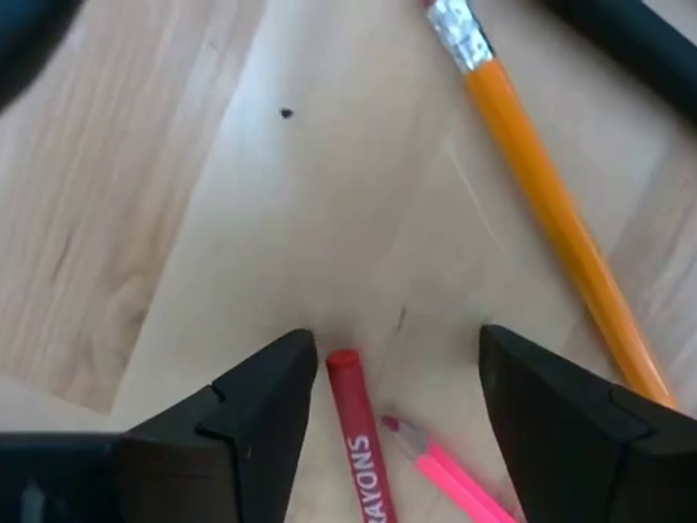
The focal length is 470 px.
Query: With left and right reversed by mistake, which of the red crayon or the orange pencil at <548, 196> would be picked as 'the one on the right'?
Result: the red crayon
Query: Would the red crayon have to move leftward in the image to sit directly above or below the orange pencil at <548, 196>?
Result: no
